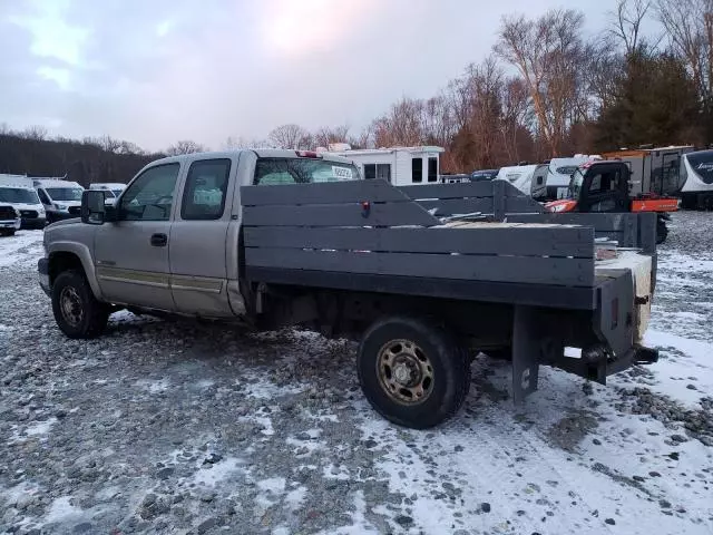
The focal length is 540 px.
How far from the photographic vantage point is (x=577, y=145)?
45406 mm

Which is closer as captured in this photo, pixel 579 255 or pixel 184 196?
pixel 579 255

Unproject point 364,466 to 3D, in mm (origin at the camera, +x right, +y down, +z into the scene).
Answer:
(53, 1262, 3443)

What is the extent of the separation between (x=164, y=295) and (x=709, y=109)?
1563 inches

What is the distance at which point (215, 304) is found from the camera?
483 cm

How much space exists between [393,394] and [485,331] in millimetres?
798

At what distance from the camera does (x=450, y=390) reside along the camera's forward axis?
364 cm

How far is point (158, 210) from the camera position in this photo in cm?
532

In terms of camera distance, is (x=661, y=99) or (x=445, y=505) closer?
(x=445, y=505)

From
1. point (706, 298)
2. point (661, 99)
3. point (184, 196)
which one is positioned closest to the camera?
point (184, 196)

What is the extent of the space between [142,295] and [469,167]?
5647 cm

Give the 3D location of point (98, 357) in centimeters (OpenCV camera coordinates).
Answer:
(-271, 94, 571)

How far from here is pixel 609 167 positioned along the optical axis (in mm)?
12695

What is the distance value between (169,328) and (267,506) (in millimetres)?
4278

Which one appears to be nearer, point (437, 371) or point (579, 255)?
point (579, 255)

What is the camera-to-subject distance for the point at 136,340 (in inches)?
249

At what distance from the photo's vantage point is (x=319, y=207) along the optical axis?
13.1ft

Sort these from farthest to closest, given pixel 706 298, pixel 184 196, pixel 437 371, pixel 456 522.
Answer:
pixel 706 298
pixel 184 196
pixel 437 371
pixel 456 522

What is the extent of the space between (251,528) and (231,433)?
1.12 metres

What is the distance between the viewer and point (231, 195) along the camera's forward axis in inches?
185

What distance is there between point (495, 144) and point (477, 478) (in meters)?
58.0

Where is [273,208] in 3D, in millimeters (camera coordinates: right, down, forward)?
(-646, -455, 4223)

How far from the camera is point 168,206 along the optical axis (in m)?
5.22
